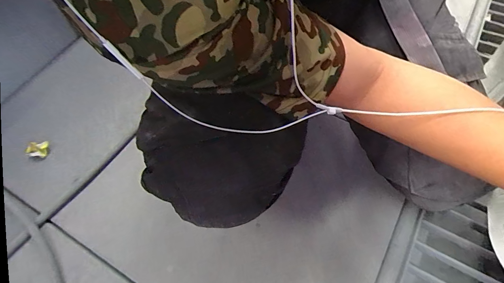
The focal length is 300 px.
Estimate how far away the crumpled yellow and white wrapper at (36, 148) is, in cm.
68.0
